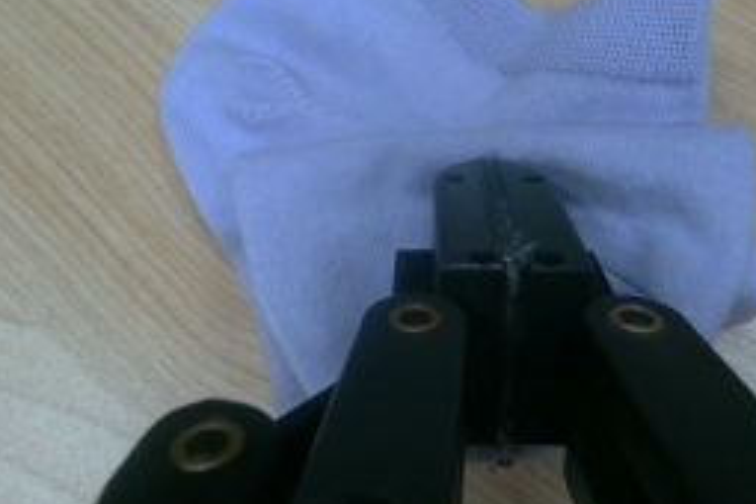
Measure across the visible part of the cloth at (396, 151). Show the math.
True span: about 8.7 cm
Opposite edges: (187, 188), (706, 97)
Span in pixels = sqrt((706 - 187)^2 + (188 - 97)^2) = 527 px
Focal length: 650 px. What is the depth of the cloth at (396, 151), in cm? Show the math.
Depth = focal length * true span / span in pixels = 650 * 8.7 / 527 = 10.7 cm
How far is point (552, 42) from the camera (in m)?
0.106
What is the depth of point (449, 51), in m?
0.110
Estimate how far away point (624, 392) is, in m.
0.060
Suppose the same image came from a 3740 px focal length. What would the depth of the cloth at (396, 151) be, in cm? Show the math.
Depth = focal length * true span / span in pixels = 3740 * 8.7 / 527 = 61.7 cm
